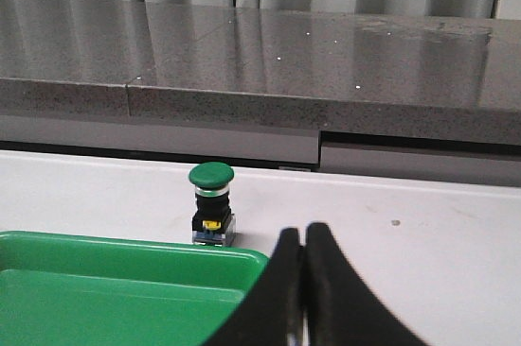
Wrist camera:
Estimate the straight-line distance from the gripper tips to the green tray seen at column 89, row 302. 309 mm.
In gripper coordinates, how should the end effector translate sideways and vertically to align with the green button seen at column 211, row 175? 80 mm to the left, then 101 mm down.
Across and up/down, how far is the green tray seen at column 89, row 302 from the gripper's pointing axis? 165 mm to the left, then 176 mm down.
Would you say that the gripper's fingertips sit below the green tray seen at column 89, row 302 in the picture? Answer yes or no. No.
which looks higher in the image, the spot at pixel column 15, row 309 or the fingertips The fingertips.
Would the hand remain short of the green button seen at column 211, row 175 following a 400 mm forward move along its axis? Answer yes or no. No.
